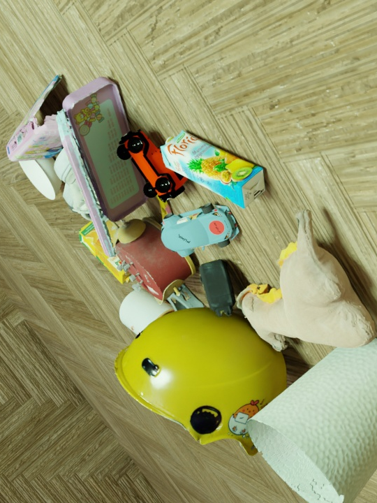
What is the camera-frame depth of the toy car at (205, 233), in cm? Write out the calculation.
Edge pixels: (161, 241), (235, 219)
Physical size parallel to the image plane: about 9.7 cm
Size in pixels = sqrt((235 - 161)^2 + (241 - 219)^2) = 77 px
Focal length: about 640 px
Depth = focal length * physical size / size in pixels = 640 * 9.7 / 77 = 80.6 cm
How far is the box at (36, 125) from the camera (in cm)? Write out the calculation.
Edge pixels: (55, 76), (54, 156)
Physical size parallel to the image plane: about 12.4 cm
Size in pixels = sqrt((55 - 54)^2 + (156 - 76)^2) = 80 px
Depth = focal length * physical size / size in pixels = 640 * 12.4 / 80 = 99.2 cm
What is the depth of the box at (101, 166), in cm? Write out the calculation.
Edge pixels: (67, 96), (115, 254)
Physical size parallel to the image plane: about 21.6 cm
Size in pixels = sqrt((115 - 67)^2 + (254 - 96)^2) = 165 px
Depth = focal length * physical size / size in pixels = 640 * 21.6 / 165 = 83.8 cm
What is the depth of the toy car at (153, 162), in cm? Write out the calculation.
Edge pixels: (121, 137), (176, 196)
Physical size parallel to the image plane: about 10.1 cm
Size in pixels = sqrt((176 - 121)^2 + (196 - 137)^2) = 81 px
Depth = focal length * physical size / size in pixels = 640 * 10.1 / 81 = 79.8 cm
